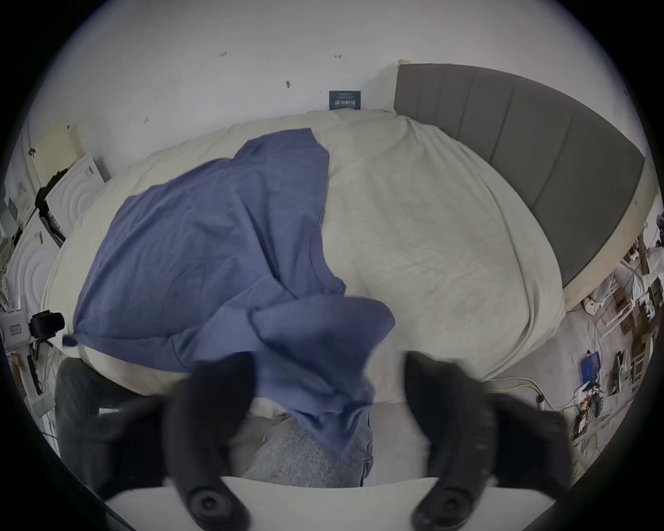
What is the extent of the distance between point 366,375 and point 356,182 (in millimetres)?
308

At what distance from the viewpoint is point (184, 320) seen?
194 millimetres

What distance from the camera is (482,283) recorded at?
8.25 inches

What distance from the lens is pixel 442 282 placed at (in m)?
0.22

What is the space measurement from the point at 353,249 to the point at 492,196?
31.9cm

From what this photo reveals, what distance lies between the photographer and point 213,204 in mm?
308

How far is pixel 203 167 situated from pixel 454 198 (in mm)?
572

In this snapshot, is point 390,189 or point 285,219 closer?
point 285,219

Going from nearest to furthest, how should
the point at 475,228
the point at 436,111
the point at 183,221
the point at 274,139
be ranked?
the point at 475,228 → the point at 183,221 → the point at 274,139 → the point at 436,111

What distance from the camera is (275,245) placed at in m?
0.25

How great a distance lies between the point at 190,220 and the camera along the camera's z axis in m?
0.29

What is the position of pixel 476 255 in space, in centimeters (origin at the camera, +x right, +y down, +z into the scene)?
(20.8, -1.5, 23.3)

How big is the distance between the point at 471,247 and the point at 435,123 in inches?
22.07

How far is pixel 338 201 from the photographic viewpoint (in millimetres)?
306

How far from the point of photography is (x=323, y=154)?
1.237 ft

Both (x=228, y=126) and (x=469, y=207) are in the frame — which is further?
(x=228, y=126)

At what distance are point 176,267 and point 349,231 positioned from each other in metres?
0.27

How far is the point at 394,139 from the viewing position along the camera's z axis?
45.3 centimetres

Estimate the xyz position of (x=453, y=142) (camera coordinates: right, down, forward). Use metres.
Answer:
(0.349, -0.356, 0.420)

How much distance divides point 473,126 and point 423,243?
1.422 ft

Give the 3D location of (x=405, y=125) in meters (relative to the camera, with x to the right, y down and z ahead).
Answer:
(0.258, -0.492, 0.541)

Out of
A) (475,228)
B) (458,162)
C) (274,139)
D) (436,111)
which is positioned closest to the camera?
(475,228)

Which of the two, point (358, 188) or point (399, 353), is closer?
point (399, 353)
